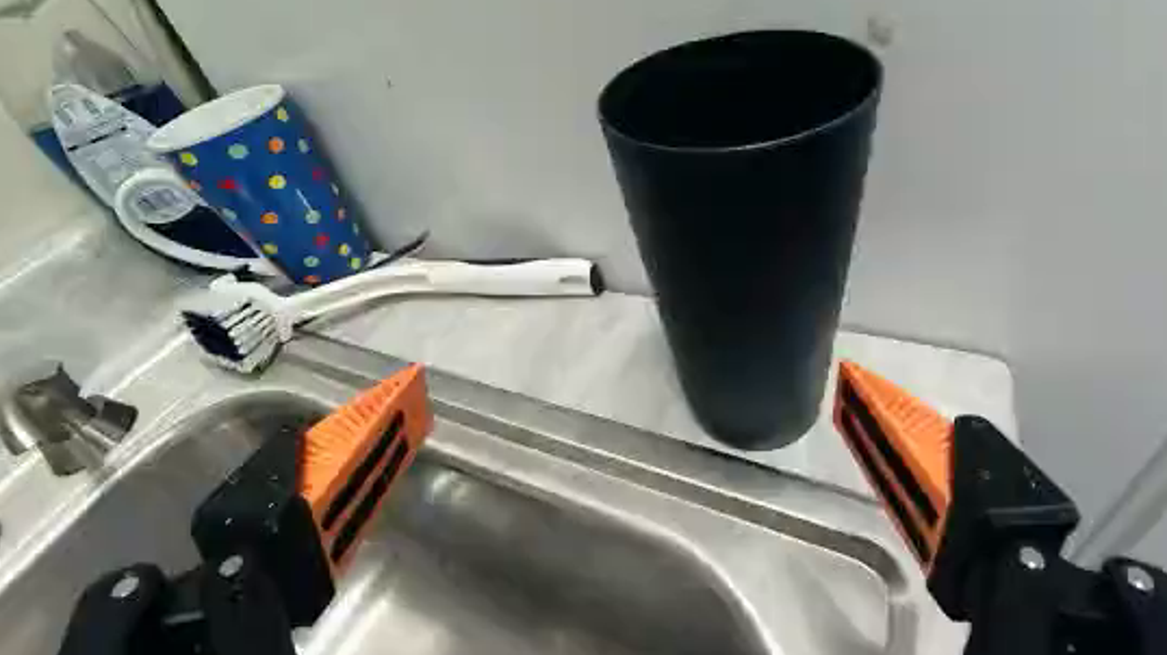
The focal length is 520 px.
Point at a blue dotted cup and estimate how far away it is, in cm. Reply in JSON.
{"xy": [244, 148], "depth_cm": 33.0}
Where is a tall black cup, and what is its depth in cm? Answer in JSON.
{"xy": [784, 187], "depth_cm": 14.2}
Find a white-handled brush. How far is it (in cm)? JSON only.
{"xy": [239, 322], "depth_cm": 33.6}
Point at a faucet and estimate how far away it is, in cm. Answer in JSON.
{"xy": [46, 413], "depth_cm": 30.5}
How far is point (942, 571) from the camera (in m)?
0.118
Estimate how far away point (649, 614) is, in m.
0.270
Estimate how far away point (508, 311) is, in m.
0.356
